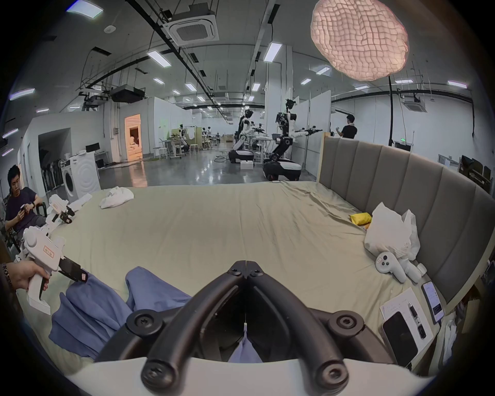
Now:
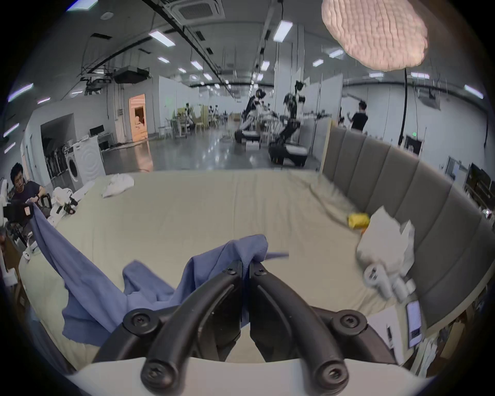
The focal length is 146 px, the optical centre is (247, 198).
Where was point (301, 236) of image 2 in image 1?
[310, 236]
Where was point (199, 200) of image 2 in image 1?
[203, 210]
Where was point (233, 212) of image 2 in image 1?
[239, 218]
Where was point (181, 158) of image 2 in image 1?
[176, 178]
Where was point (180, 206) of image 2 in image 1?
[184, 216]
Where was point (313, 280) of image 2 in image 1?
[329, 274]
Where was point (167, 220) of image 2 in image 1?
[172, 228]
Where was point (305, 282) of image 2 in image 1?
[323, 276]
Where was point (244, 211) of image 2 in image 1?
[250, 217]
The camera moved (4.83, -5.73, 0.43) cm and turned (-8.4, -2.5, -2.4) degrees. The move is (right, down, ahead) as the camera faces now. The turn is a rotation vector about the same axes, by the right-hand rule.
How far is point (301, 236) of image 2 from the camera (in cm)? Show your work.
Same point in image 1: (310, 236)
Lens distortion: too large to triangulate
Depth by eye ≈ 46.6 cm
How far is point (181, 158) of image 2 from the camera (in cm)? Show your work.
Same point in image 1: (176, 178)
Lens distortion: too large to triangulate
Depth by eye ≈ 291.9 cm
